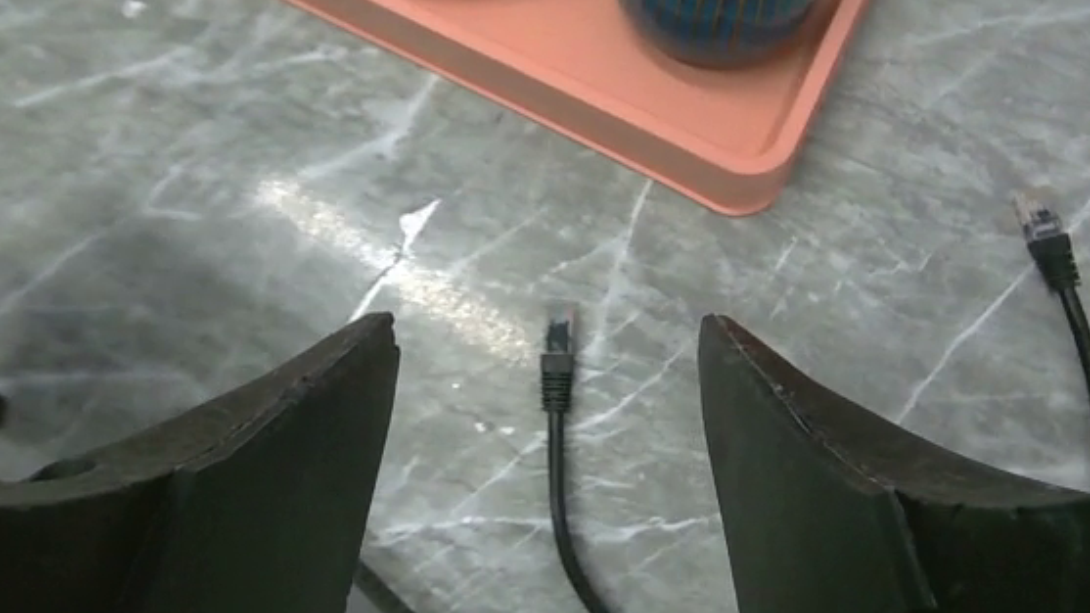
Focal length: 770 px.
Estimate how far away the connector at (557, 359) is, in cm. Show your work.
Real size ≈ 4.3 cm
Opposite edges: (557, 306), (557, 412)
Size in pixels = 412 - 306 = 106 px
Depth = focal length · real size / size in pixels = 770 · 4.3 / 106 = 31.2 cm
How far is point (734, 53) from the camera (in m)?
0.30
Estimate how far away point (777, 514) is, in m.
0.09
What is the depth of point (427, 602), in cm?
29.2
